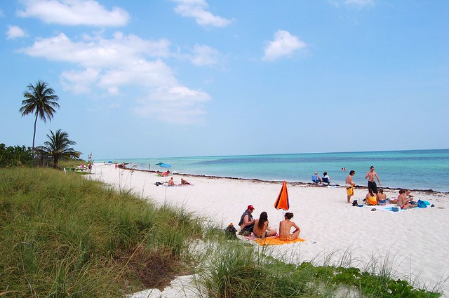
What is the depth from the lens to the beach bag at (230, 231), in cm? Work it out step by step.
Opposite edges: (230, 223), (230, 239)
Physical span parallel to the image plane ~ 33.6 cm
Span in pixels = 239 - 223 = 16 px
Focal length ~ 300 px
Distance from the camera = focal length * physical span / span in pixels = 300 * 33.6 / 16 = 630.0 cm
